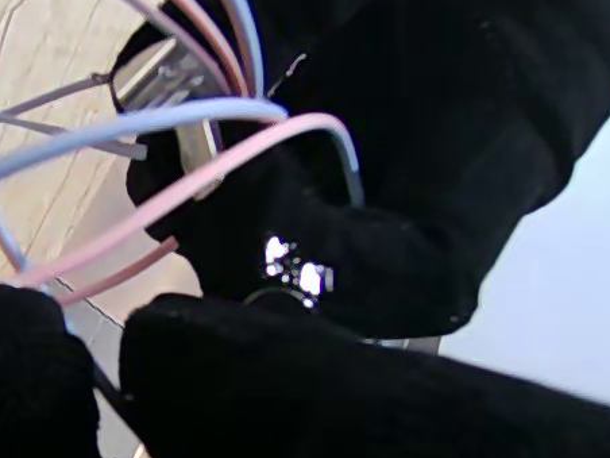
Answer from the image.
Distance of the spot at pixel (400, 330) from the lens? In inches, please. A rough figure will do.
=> The spot at pixel (400, 330) sits about 5 inches away.
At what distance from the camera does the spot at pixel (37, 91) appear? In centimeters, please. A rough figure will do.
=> Roughly 44 centimeters from the viewpoint.
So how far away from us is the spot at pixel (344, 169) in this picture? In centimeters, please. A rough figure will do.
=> Roughly 14 centimeters from the viewpoint.
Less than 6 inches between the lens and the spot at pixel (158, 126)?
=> yes
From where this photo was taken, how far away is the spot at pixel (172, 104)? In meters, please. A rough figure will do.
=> I'd say 0.11 meters.
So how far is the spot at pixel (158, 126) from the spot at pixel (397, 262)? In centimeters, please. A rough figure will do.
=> Around 4 centimeters, point to point.
